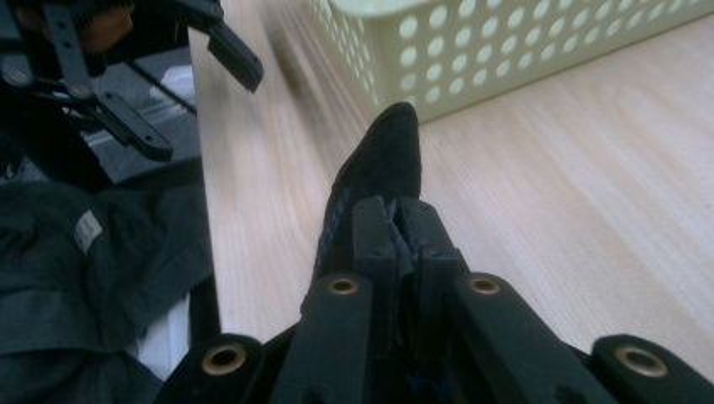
(1) Estimate the distance from the camera to the surface at <647, 320>. Round it. Don't use digits.
Solution: Fifteen centimetres
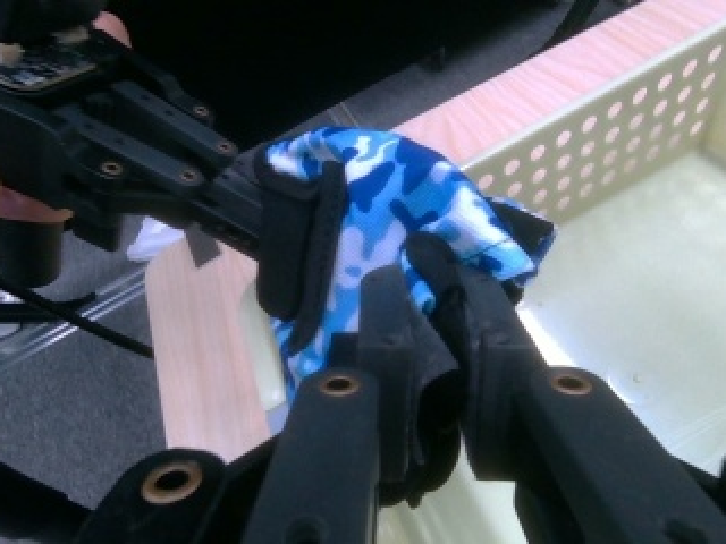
(2) Estimate the distance from the camera to the surface at <518, 438>. Round it. Don't use digits.
Solution: Seven centimetres
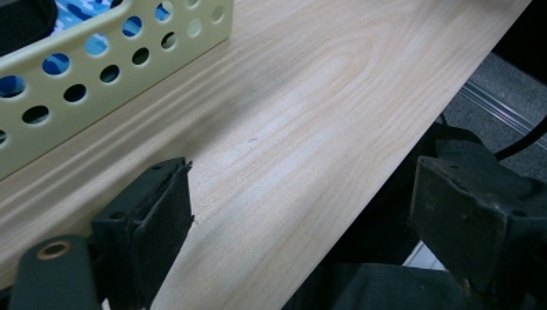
(3) Estimate the distance from the camera to the surface at <245, 75>. Round it. Don't use digits.
Solution: Sixteen centimetres
